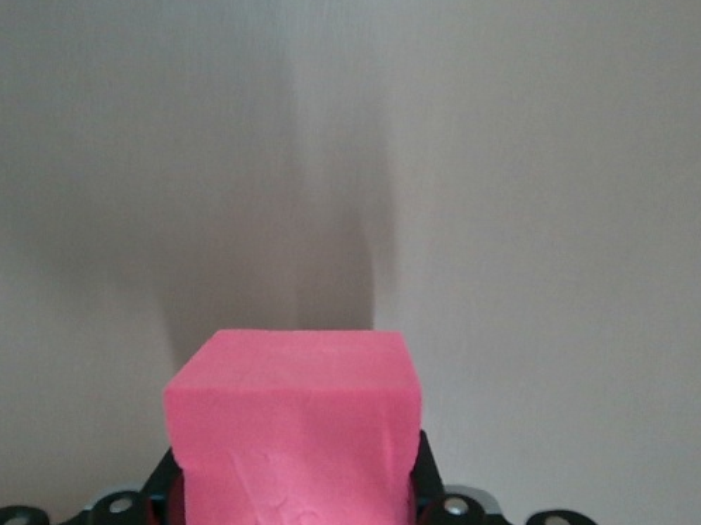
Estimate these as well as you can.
Depth reading at point (625, 331)?
Answer: 22.3 centimeters.
Please determine how far apart point (47, 490) and point (237, 379) are.
Answer: 13.0 centimeters.
What's the z-distance of point (684, 194) from the camera?
Answer: 21.8 centimeters.
